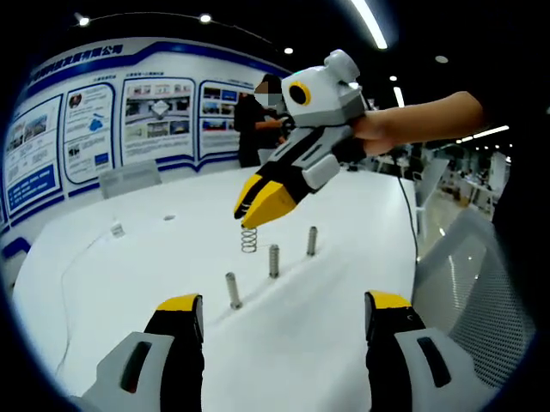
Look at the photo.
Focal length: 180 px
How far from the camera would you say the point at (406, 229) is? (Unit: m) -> 0.436 m
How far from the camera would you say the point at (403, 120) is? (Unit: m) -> 0.162 m
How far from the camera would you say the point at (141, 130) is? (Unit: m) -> 1.435 m
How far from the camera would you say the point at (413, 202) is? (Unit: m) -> 0.680 m
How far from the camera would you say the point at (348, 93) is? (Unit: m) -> 0.138 m
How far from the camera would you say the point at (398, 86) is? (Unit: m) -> 2.979 m
